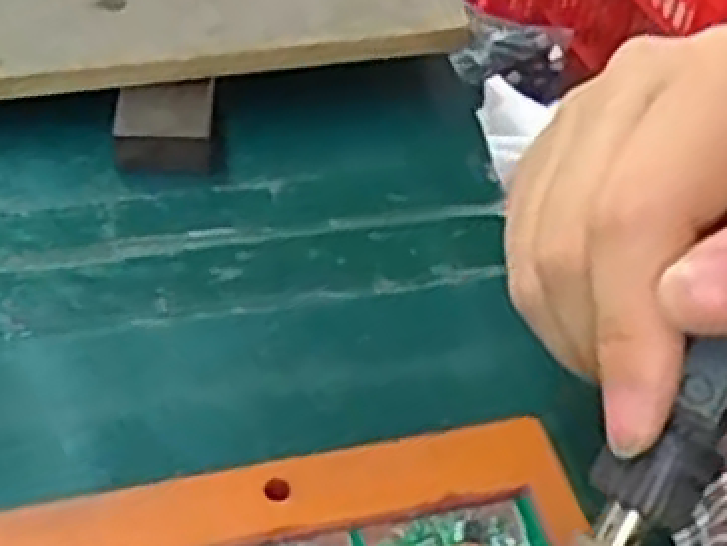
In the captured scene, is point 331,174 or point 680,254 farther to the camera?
point 331,174

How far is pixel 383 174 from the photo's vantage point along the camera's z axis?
13.96 inches

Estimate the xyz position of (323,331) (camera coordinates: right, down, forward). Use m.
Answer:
(-0.011, 0.016, 0.309)

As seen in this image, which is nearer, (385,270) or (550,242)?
(550,242)

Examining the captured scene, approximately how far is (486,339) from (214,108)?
11.3 cm

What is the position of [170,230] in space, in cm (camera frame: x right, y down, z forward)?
(-5.8, -1.3, 33.2)

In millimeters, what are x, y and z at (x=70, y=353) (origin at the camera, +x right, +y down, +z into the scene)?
(-78, 22, 296)

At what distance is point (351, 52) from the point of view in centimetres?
35.9

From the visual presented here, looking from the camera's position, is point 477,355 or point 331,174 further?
point 331,174

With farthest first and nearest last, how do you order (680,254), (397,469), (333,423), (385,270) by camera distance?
(385,270), (333,423), (397,469), (680,254)

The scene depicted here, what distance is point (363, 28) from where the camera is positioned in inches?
14.04

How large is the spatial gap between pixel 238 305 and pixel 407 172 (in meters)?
0.077

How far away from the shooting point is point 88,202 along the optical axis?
0.336 metres

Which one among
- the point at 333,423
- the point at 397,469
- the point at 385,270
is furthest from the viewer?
the point at 385,270

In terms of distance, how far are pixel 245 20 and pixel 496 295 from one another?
4.80 inches

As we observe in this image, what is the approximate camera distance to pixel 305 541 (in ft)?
0.835

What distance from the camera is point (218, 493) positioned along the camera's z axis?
256mm

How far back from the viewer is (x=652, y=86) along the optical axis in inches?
8.65

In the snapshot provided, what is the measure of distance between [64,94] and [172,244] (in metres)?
0.066

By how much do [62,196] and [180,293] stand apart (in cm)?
5.4

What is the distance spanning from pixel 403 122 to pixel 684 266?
7.05 inches

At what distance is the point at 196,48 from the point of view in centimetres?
35.1

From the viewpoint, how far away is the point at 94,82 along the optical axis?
1.141 feet
